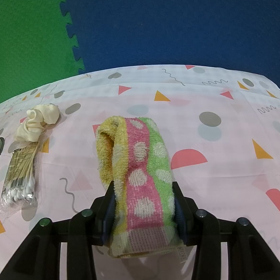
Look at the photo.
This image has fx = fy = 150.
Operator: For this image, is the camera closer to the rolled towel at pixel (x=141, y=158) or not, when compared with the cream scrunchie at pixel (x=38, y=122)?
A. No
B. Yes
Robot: B
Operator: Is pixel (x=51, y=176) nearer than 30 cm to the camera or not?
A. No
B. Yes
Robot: B
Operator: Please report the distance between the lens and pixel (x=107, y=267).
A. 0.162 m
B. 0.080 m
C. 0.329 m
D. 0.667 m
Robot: B
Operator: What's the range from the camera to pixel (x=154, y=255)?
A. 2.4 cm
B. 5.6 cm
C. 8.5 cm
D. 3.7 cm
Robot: C
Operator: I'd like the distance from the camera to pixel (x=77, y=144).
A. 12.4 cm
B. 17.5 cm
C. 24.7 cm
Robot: B
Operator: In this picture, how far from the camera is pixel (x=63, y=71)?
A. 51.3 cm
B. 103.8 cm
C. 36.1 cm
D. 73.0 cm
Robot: C
